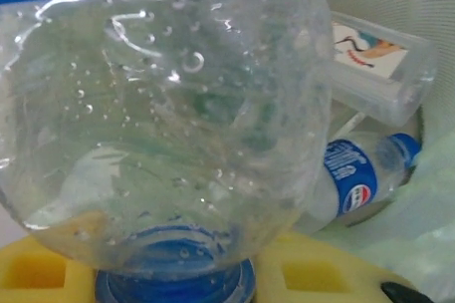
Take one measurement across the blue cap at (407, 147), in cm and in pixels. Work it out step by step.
True span ≈ 2.7 cm
Edge pixels: (399, 133), (416, 161)
Span in the image = √((416 - 399)² + (161 - 133)²) = 33 px
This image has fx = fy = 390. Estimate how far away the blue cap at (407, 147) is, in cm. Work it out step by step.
Distance = focal length × true span / span in the image = 390 × 2.7 / 33 = 31.9 cm
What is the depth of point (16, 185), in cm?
6.3
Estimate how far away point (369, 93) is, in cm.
28.8
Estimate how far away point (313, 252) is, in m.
0.073
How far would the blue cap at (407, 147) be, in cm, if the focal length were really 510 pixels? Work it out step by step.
Distance = focal length × true span / span in the image = 510 × 2.7 / 33 = 41.7 cm
